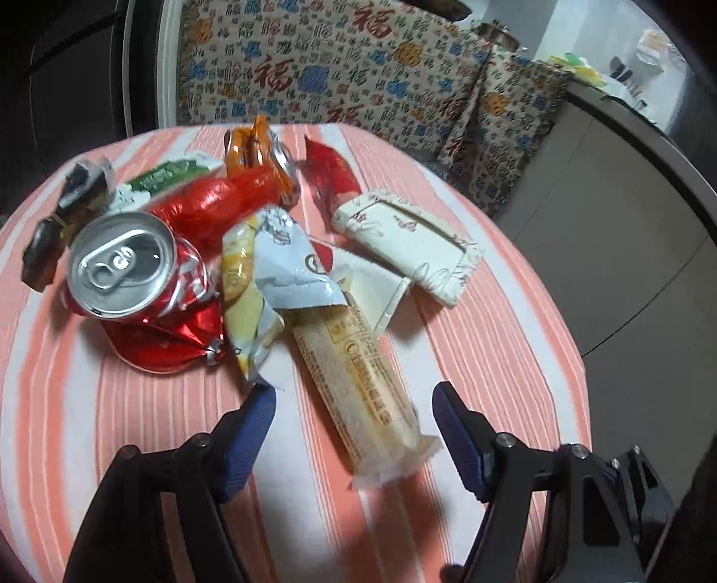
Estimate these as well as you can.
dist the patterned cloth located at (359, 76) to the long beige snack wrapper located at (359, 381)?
about 85.8 centimetres
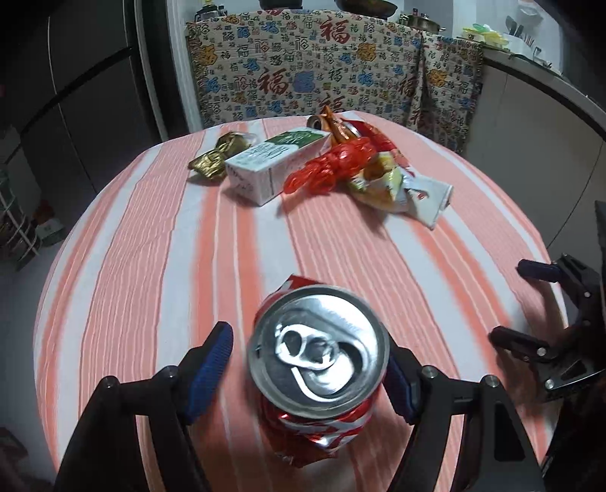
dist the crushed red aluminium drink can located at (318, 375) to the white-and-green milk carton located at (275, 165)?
about 17.8 centimetres
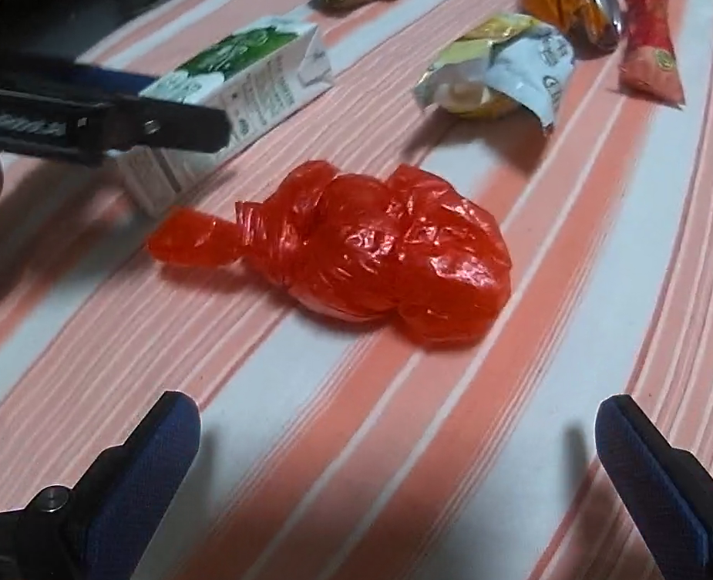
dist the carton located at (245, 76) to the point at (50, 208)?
about 13.3 centimetres
